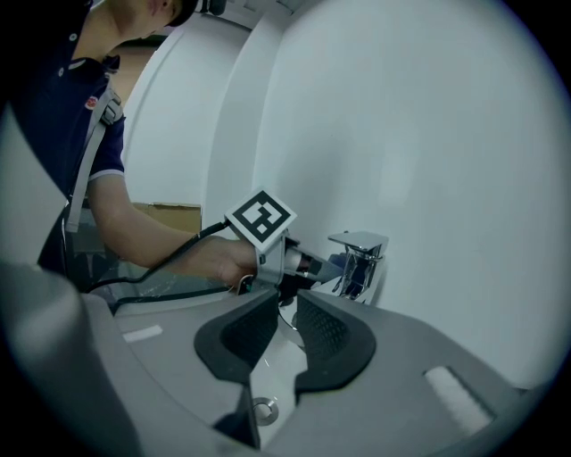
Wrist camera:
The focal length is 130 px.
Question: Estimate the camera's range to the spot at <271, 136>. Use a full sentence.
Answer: The camera is separated from the spot at <271, 136> by 46.9 cm.

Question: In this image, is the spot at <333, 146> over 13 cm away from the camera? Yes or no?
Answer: Yes.

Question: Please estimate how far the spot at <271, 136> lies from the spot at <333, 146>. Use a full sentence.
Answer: The 3D distance between the spot at <271, 136> and the spot at <333, 146> comes to 30.6 cm.

